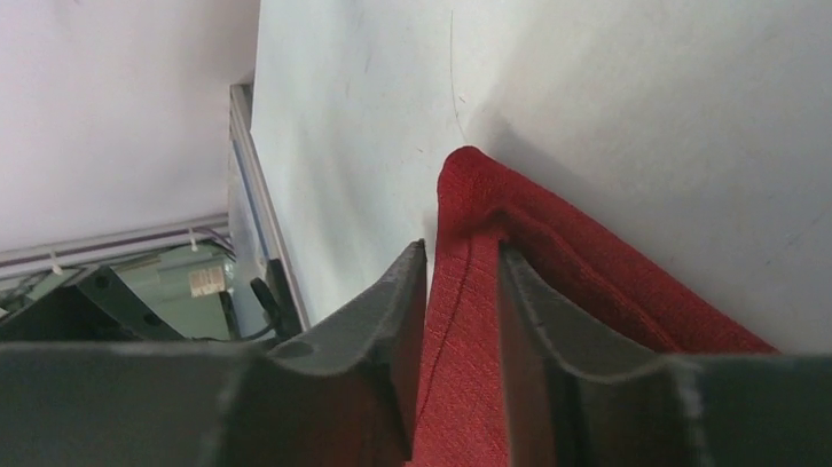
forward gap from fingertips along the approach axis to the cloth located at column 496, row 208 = 0.008 meters.
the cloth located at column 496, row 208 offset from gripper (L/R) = 0.011 meters to the right.
